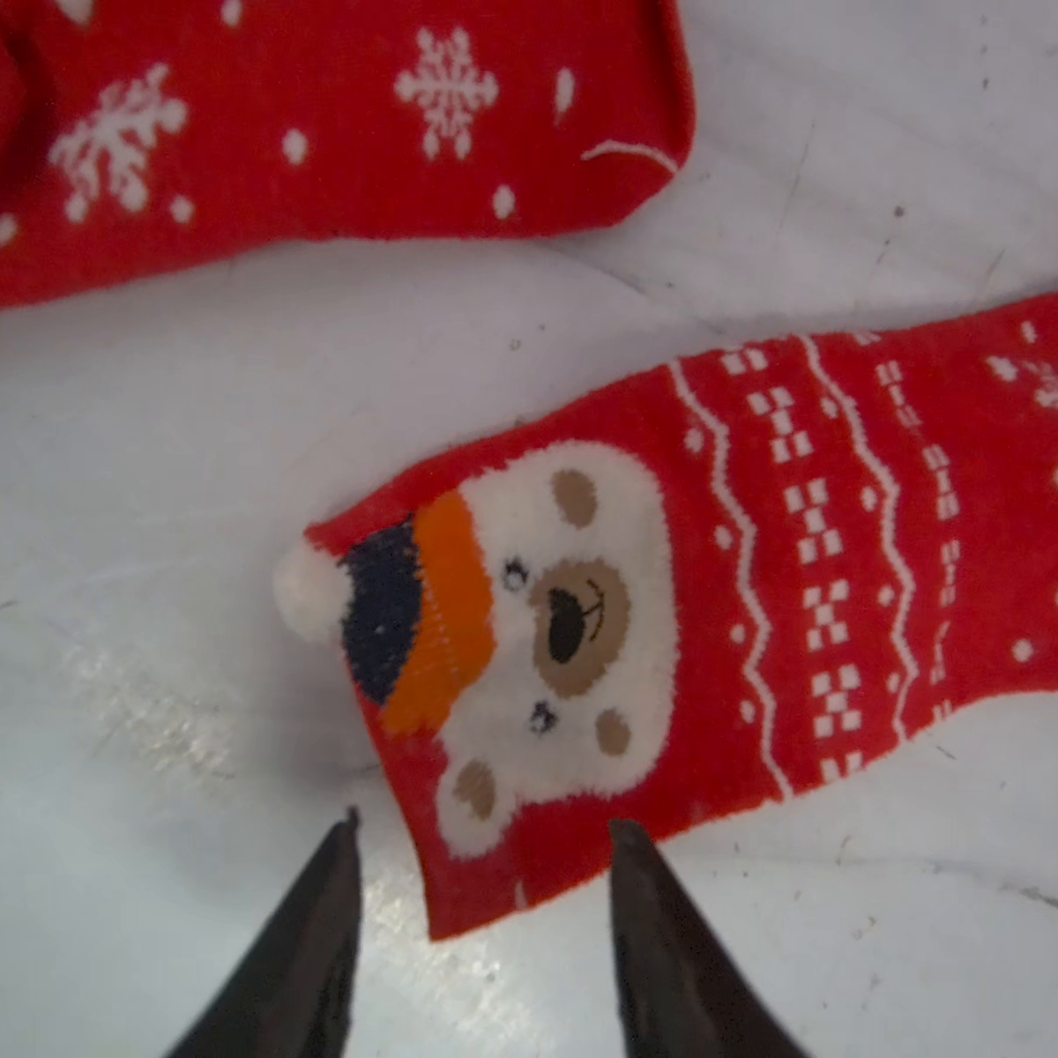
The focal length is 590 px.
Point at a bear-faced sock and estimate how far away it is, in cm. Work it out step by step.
Pixel: (853, 567)
Endpoints: (790, 336), (921, 730)
Span in pixels = sqrt((921 - 790)^2 + (730 - 336)^2) = 415 px
True span ≈ 7.7 cm
Distance from the camera = focal length * true span / span in pixels = 590 * 7.7 / 415 = 10.9 cm
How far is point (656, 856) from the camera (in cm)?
8.5
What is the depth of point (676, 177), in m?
0.11
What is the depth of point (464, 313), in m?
0.10
